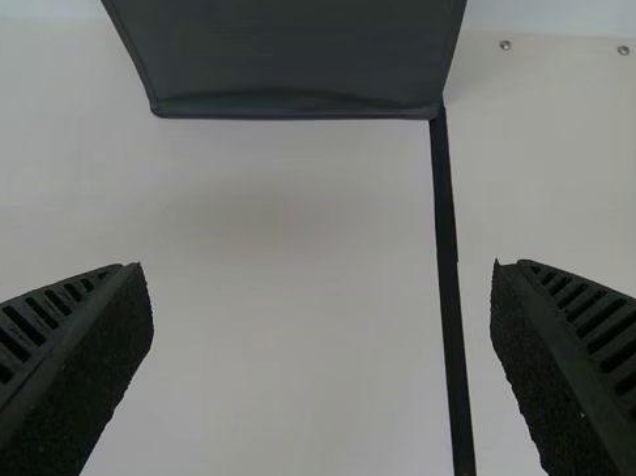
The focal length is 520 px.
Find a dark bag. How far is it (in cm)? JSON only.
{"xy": [242, 22], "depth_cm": 41.5}
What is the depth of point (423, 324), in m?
0.445
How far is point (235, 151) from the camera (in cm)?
51.1
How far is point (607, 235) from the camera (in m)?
0.491
